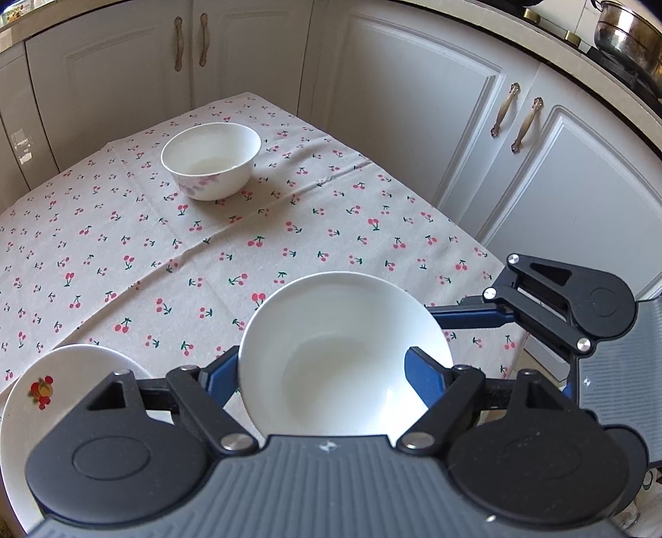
The cherry-print tablecloth @ x=206, y=257 has a depth from the camera of 27.0 cm.
The vector from the point at x=130, y=281 to the point at x=254, y=128 has a length of 28.5 cm.
The image puts the small white bowl @ x=211, y=159 at a depth of 33.4 cm.
Judging by eye, the large white bowl @ x=343, y=355 is 16.2 cm from the camera.
The distance from the camera to the point at x=130, y=281 comes out to 24.3 cm.
Seen from the camera, the point at x=286, y=375 lies at a depth of 14.7 cm.
